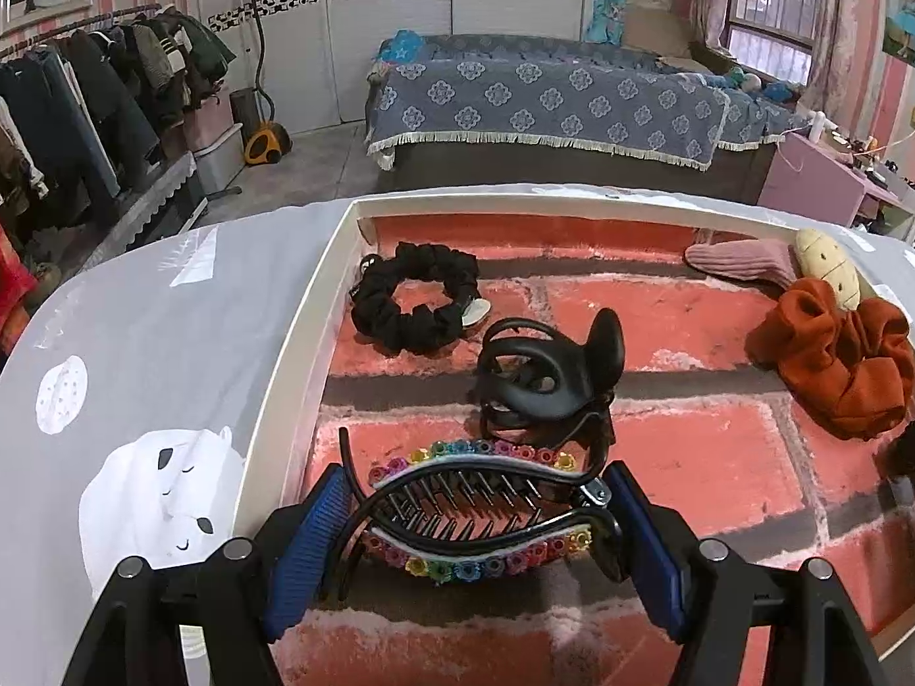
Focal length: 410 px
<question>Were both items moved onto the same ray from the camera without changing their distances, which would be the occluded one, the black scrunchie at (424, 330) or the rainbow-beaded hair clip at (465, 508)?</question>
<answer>the black scrunchie</answer>
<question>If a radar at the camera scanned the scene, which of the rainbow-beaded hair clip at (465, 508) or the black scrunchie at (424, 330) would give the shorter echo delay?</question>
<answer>the rainbow-beaded hair clip</answer>
